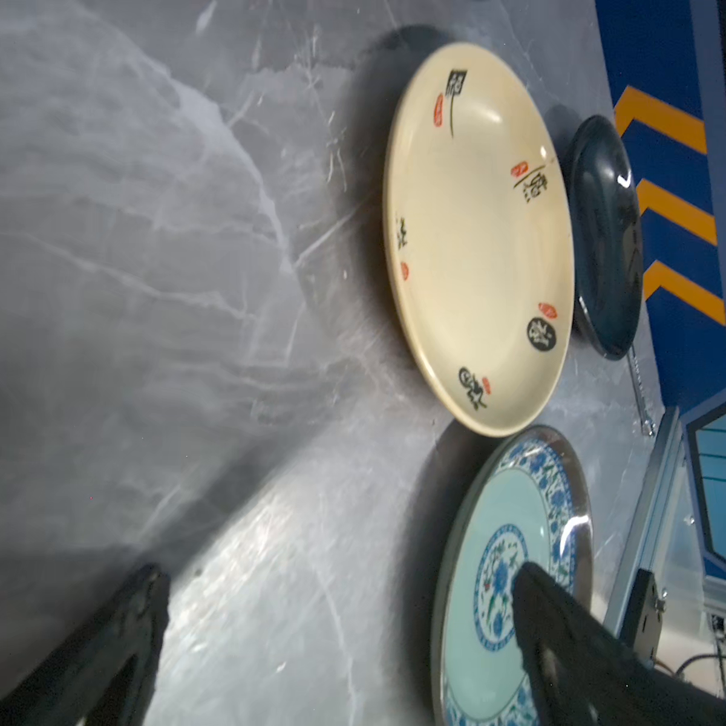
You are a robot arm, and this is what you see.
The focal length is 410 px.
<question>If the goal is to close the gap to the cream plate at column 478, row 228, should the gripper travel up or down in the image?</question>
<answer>Up</answer>
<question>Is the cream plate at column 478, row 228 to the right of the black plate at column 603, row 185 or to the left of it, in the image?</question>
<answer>Left</answer>
